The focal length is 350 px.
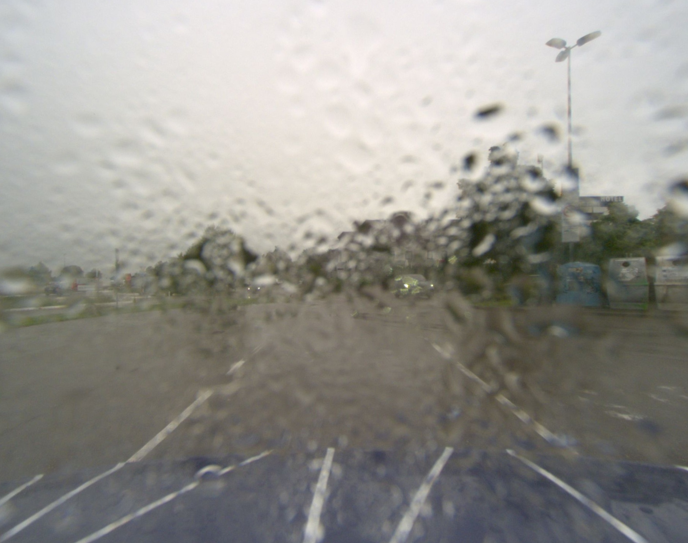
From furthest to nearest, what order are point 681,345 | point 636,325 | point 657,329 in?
point 681,345, point 636,325, point 657,329

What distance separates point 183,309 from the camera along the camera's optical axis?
1719 centimetres

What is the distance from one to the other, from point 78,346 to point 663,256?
18.2m

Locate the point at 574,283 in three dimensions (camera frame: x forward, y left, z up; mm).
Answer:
(12410, -7957, -410)

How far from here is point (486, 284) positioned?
3858 centimetres

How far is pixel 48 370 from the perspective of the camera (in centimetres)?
625

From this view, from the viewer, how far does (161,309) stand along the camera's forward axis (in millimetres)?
16804

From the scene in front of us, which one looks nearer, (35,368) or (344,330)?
(35,368)

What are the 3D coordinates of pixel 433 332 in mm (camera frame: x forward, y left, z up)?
(9579, -2414, -1659)

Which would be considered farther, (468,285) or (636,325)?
(468,285)

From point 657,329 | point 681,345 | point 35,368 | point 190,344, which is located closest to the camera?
point 35,368

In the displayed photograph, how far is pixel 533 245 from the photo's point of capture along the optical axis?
15.2 meters

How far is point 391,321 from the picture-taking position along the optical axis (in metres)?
11.8

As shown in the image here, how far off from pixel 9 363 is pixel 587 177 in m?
18.0

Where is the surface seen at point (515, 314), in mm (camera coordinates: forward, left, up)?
(12893, -6182, -1538)

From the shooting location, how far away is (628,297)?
446 inches

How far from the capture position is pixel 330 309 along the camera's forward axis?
53.9 ft

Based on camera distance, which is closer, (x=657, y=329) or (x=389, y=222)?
(x=657, y=329)

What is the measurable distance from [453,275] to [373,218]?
1217 inches

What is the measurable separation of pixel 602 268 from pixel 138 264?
165ft

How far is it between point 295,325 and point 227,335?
2.37 meters

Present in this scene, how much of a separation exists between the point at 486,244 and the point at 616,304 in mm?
6003

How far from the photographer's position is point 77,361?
687cm
